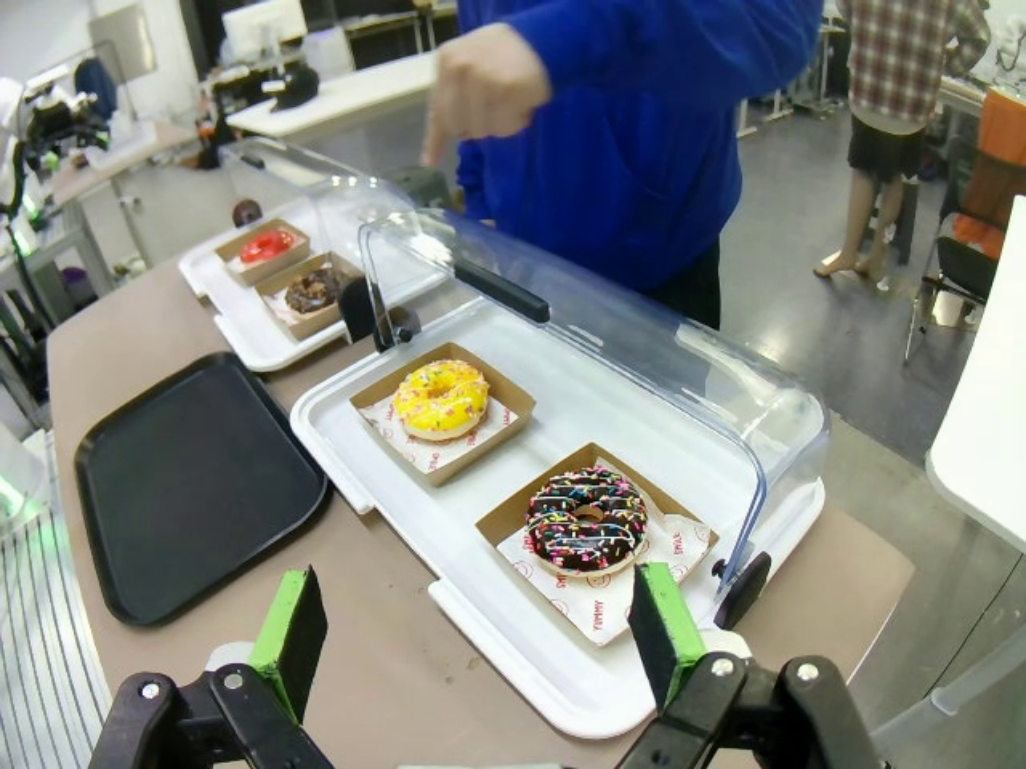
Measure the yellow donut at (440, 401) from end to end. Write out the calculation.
True size ≈ 8.7 cm
Edges: (401, 421), (482, 380)
Size in the image = √((482 - 401)² + (421 - 380)²) = 91 px
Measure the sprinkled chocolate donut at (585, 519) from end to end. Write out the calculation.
True size ≈ 9.0 cm
Edges: (528, 520), (646, 520)
Size in the image = 646 - 528 = 118 px
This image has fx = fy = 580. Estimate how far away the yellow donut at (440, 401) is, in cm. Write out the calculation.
Distance from the camera = focal length × true size / size in the image = 580 × 8.7 / 91 = 55.5 cm
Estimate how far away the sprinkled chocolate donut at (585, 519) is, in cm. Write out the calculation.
Distance from the camera = focal length × true size / size in the image = 580 × 9.0 / 118 = 44.2 cm
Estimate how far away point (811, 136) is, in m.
3.505
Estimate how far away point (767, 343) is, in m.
1.906
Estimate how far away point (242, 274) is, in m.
0.799
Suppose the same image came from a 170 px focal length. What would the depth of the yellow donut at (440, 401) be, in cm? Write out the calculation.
Distance from the camera = focal length × true size / size in the image = 170 × 8.7 / 91 = 16.3 cm
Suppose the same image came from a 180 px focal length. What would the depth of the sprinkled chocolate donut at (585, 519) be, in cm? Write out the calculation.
Distance from the camera = focal length × true size / size in the image = 180 × 9.0 / 118 = 13.7 cm
